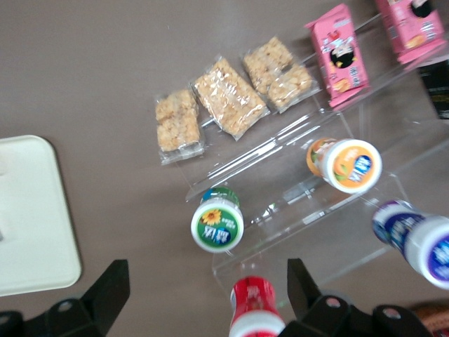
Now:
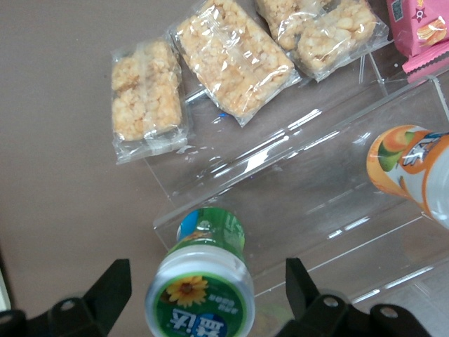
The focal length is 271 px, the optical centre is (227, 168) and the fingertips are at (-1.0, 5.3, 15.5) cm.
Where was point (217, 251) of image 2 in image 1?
[225, 200]
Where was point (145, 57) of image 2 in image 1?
[176, 100]
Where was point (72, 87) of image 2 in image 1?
[128, 118]
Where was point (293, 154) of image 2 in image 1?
[267, 155]
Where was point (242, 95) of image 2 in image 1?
[236, 122]
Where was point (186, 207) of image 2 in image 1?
[204, 188]
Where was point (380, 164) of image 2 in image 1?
[311, 159]
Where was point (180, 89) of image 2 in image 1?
[198, 118]
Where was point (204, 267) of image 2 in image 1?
[219, 205]
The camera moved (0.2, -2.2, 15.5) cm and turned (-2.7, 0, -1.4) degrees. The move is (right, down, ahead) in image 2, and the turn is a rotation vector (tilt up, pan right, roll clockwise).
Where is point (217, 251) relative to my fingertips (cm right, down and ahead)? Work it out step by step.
In image 1: (225, 200)
Lens distortion: small
Without the rotation = (225, 200) rotated by (2.7, 0, 1.4) degrees = (224, 187)
Shift in y = 187 - 251 = -64 px
Pixels from centre = 187 - 168 = 19 px
Depth = (focal length · move down - pixels from centre · move ahead) / shift = (271 · (-2.2) - 19 · 15.5) / (-64) = (-596.2 - 294.5) / (-64) = -890.7 / (-64) = 13.9 cm
Right of the camera = (x - centre x) · depth / focal length = (217 - 227) · 13.9 / 271 = -0.5 cm
Down from the camera = (y - centre y) · depth / focal length = (251 - 168) · 13.9 / 271 = 4.3 cm
Offset = (right, down, depth) - fingertips = (-0.5, 4.3, 13.9) - (-1.0, 5.3, 15.5) = (0.5, -1.0, -1.6) cm
If I closed now, would that point be between the fingertips? maybe
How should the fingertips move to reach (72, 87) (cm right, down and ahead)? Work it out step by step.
In image 1: (128, 118)
Lens distortion: small
Without the rotation = (128, 118) rotated by (2.7, 0, 1.4) degrees = (128, 102)
Shift in x = 128 - 72 = 56 px
Pixels from centre = 128 - 227 = -99 px
Depth = (focal length · move right - pixels from centre · move ahead) / shift = (271 · 0.2 - (-99) · 15.5) / 56 = (54.2 - (-1534.5)) / 56 = 1588.7 / 56 = 28.4 cm
Right of the camera ≈ -16.4 cm
Down from the camera ≈ -8.7 cm
Offset = (right, down, depth) - fingertips = (-16.4, -8.7, 28.4) - (-1.0, 5.3, 15.5) = (-15.4, -14.0, 12.9) cm
If I closed now, would that point be between the fingertips? no
